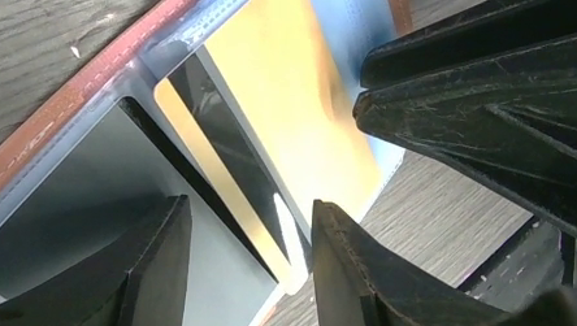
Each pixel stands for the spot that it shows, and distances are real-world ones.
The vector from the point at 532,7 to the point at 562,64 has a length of 1 inch.
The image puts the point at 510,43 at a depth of 6 inches.
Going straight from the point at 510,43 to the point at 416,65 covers 1 inch.
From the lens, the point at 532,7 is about 6 inches away.
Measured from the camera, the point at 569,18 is 6 inches away.
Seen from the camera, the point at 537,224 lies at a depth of 13 inches.
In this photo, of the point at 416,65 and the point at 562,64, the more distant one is the point at 416,65.
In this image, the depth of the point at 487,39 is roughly 6 inches.
